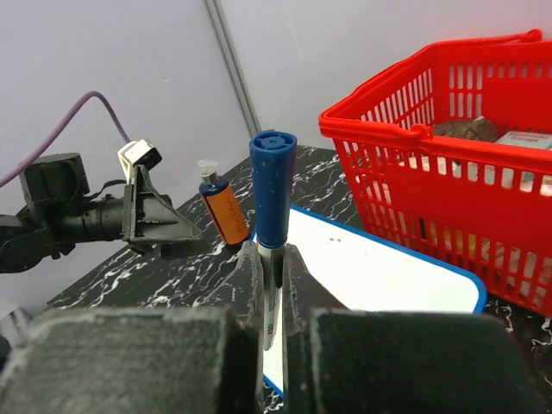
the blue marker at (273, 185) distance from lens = 0.093 meters
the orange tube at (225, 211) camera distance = 0.616 meters
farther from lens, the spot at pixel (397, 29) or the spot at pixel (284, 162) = the spot at pixel (397, 29)
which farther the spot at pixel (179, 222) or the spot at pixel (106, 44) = the spot at pixel (106, 44)
